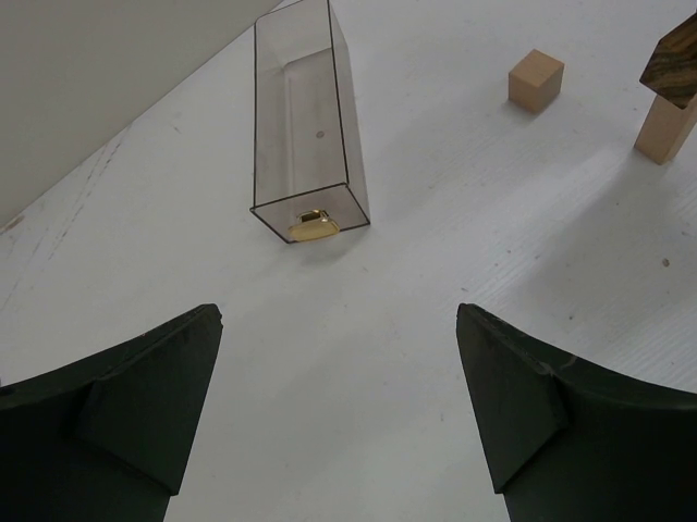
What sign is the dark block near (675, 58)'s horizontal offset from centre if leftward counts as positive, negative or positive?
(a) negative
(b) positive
(a)
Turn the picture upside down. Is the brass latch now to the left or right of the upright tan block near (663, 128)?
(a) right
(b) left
(a)
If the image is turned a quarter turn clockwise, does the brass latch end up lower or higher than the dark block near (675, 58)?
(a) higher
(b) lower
(a)
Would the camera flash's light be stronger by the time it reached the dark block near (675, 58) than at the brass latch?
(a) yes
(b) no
(a)
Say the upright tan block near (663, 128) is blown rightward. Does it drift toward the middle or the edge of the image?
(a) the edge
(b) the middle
(a)
